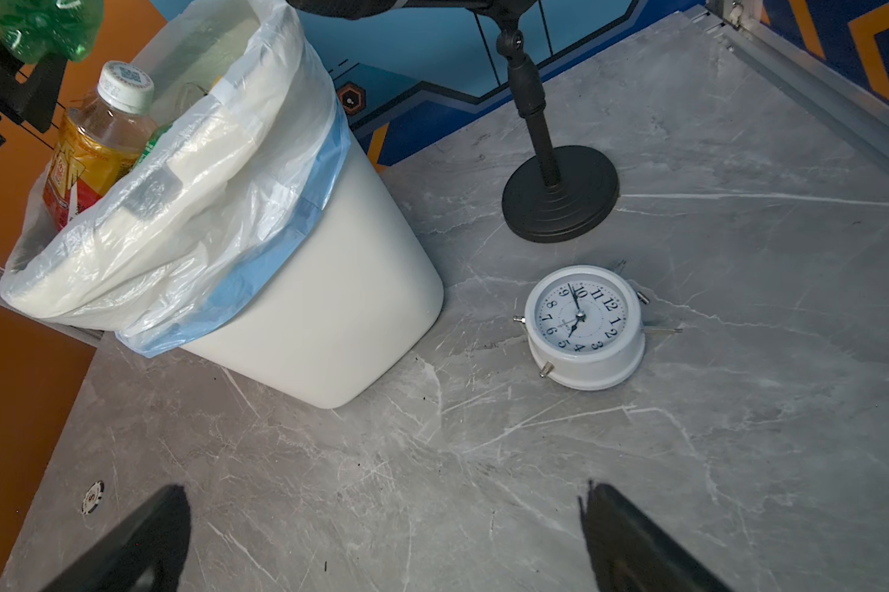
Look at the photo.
**Is the white alarm clock @ (584, 307) rightward of where the gripper currently is?**
yes

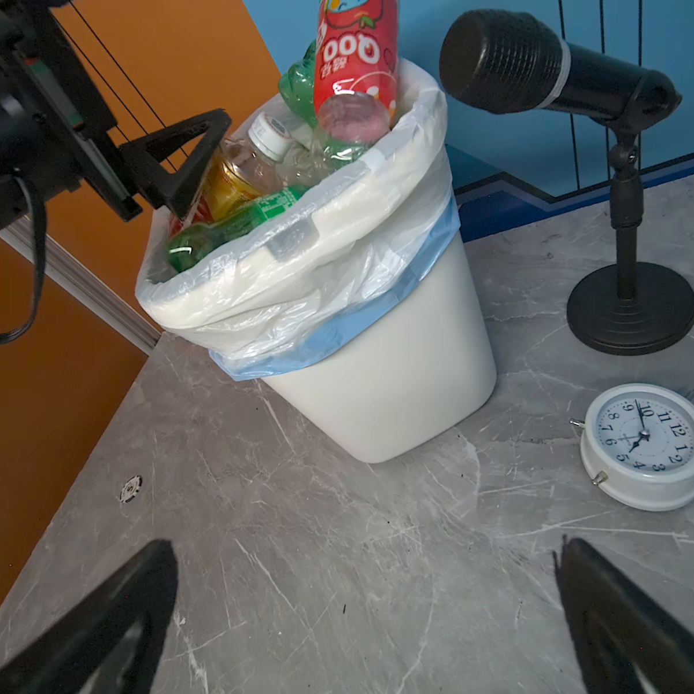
**Is the white bin @ (407, 379) rightward of where the gripper currently is?**
yes

